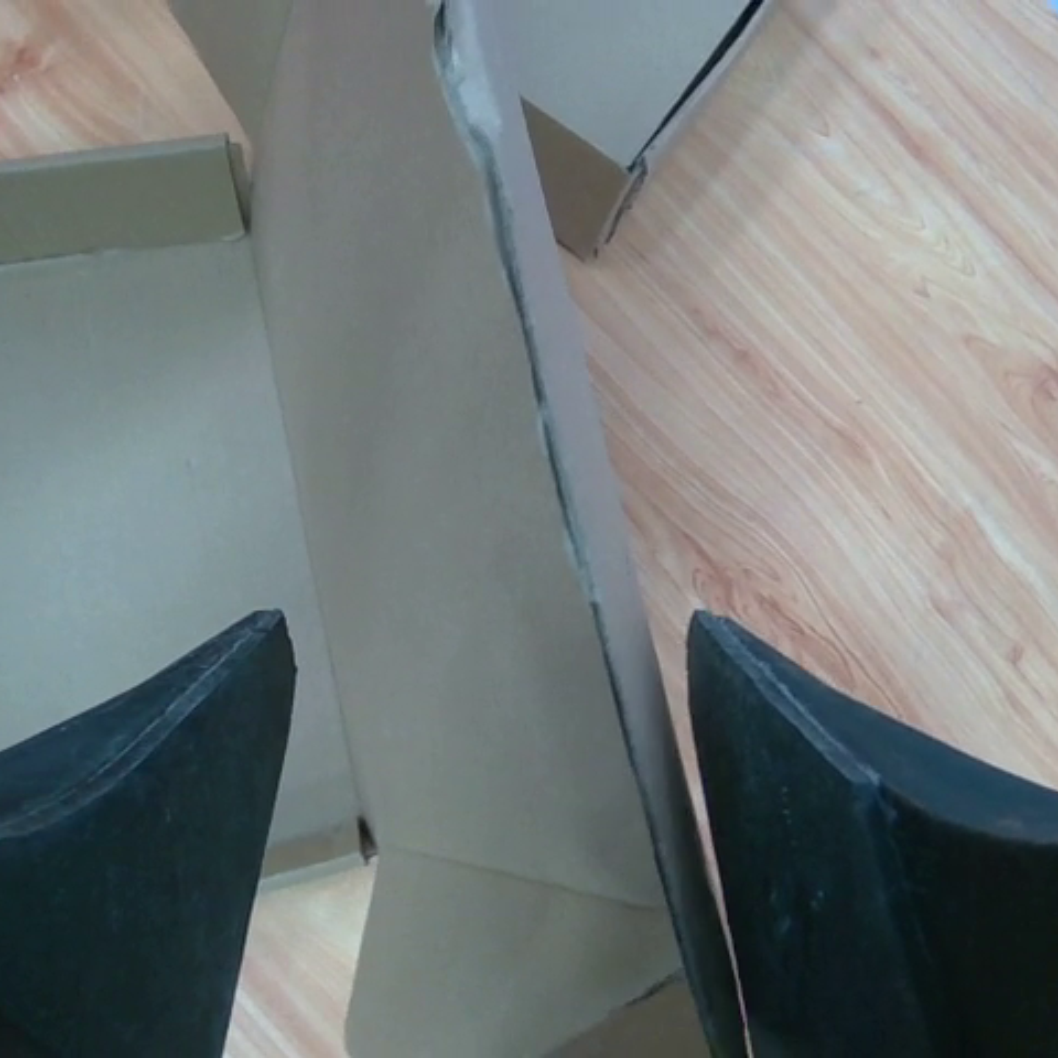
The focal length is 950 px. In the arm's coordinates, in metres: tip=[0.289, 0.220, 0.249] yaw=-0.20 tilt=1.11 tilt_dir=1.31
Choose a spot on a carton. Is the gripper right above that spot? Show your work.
Carton: at (126, 395)
Going straight down, the gripper lands at: (403, 702)
Offset right in the picture ≈ -0.114 m
Offset up in the picture ≈ 0.122 m
Picture right, in the arm's axes = (cos(yaw), sin(yaw)) = (cos(-0.20), sin(-0.20)) = (0.980, -0.199)
Picture up, in the arm's axes = (-sin(yaw), cos(yaw)) = (0.199, 0.980)
Move = offset right × picture right + offset up × picture up = -0.114 × (0.980, -0.199) + 0.122 × (0.199, 0.980) = (-0.087, 0.142) m
Target = tip + move = (0.289, 0.220) + (-0.087, 0.142) = (0.202, 0.362) m
Length of the move = √((-0.087)² + 0.142²) = 0.167 m
Lined up (within 0.02 m)? 0.167 ≥ 0.02, so no
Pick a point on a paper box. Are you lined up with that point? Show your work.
Paper box: at (627, 60)
Going straight down, the gripper lands at: (403, 702)
Offset right in the picture ≈ 0.079 m
Offset up in the picture ≈ 0.244 m
Picture right, in the arm's axes = (cos(yaw), sin(yaw)) = (cos(-0.20), sin(-0.20)) = (0.980, -0.199)
Picture up, in the arm's axes = (-sin(yaw), cos(yaw)) = (0.199, 0.980)
Move = offset right × picture right + offset up × picture up = 0.079 × (0.980, -0.199) + 0.244 × (0.199, 0.980) = (0.126, 0.223) m
Target = tip + move = (0.289, 0.220) + (0.126, 0.223) = (0.415, 0.443) m
Length of the move = √(0.126² + 0.223²) = 0.256 m
Lined up (within 0.02 m)? 0.256 ≥ 0.02, so no
